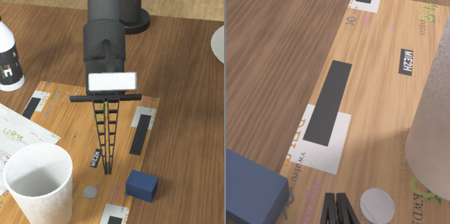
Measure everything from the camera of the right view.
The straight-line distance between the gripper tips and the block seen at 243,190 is 4.9 cm.
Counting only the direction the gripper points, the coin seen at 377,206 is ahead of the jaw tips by 2.5 cm.
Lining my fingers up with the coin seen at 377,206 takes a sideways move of 2.8 cm right.
